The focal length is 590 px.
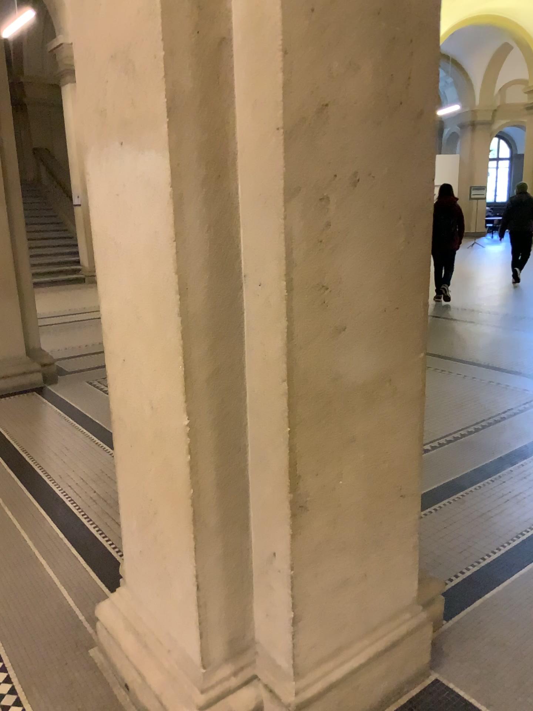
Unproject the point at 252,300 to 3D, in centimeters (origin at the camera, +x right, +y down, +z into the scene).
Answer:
(-3, -12, 147)

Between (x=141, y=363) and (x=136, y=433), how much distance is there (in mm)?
245

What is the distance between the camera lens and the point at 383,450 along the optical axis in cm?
171

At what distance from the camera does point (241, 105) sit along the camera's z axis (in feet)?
4.59

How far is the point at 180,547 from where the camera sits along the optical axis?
1.65m

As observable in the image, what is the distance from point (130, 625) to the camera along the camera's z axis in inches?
78.1

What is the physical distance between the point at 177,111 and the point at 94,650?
6.17ft

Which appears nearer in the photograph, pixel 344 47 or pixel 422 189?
pixel 344 47

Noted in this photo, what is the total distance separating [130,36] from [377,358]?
1019mm

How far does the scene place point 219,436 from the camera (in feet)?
5.21

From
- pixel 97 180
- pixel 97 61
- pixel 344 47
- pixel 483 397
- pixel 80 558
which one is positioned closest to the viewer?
pixel 344 47

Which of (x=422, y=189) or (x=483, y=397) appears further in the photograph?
(x=483, y=397)

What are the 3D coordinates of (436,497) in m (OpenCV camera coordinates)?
(0.92, 0.81, 3.17)

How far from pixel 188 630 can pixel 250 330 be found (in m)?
0.89

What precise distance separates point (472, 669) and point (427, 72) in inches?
74.5

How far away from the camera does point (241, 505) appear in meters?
1.64

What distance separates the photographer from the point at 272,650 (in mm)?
1703

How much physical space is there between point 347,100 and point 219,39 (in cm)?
33

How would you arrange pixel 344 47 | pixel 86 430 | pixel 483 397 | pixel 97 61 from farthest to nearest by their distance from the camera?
pixel 483 397 → pixel 86 430 → pixel 97 61 → pixel 344 47

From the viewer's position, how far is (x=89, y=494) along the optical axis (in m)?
3.27

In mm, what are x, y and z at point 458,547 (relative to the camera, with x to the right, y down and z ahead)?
(880, 910, 2689)

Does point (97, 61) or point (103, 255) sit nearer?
point (97, 61)

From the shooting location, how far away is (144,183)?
1.46 meters
